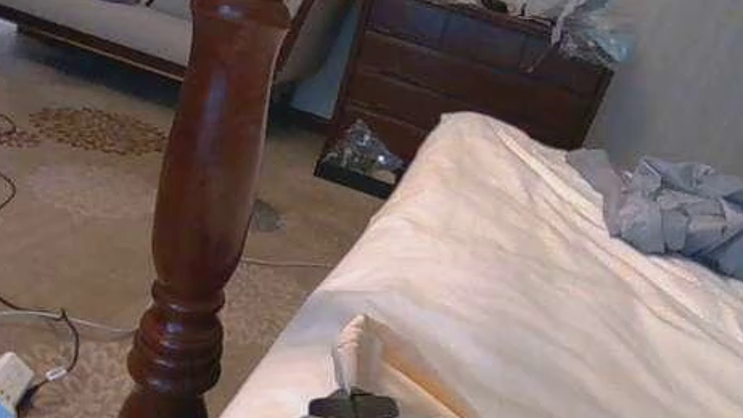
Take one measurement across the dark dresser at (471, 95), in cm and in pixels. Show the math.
Real size ≈ 114.0 cm
Edges: (348, 63), (589, 126)
Size in the image = √((589 − 348)² + (126 − 63)²) = 249 px
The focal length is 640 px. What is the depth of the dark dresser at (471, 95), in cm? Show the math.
Distance = focal length × real size / size in the image = 640 × 114.0 / 249 = 293.0 cm
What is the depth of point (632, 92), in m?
3.203
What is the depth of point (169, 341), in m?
0.670
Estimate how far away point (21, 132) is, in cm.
244.1
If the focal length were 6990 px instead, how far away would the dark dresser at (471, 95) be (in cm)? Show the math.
Distance = focal length × real size / size in the image = 6990 × 114.0 / 249 = 3200.2 cm
